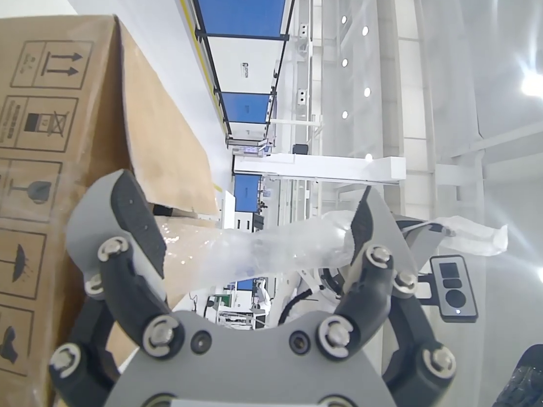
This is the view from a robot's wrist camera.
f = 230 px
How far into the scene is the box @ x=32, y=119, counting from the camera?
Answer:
Around 13 cm.
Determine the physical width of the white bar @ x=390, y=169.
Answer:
Around 60 cm.
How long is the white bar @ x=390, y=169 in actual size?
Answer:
Around 410 cm.
